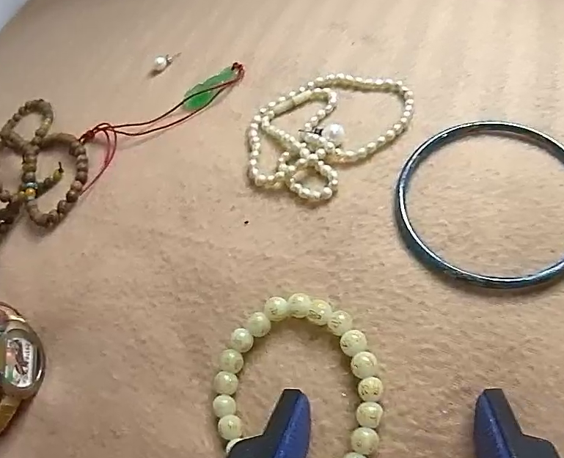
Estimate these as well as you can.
The estimated depth of the spot at (498, 275) from the camera is 12.8 cm.
Of the spot at (274, 51) and the spot at (469, 163), nearest the camera position is the spot at (469, 163).
Measured in 3D, the distance from the spot at (469, 163) to the spot at (498, 275) is 4.7 cm.
The range from the camera to the spot at (118, 122) is 23.6 cm.
The camera is separated from the spot at (156, 101) by 23.4 cm.
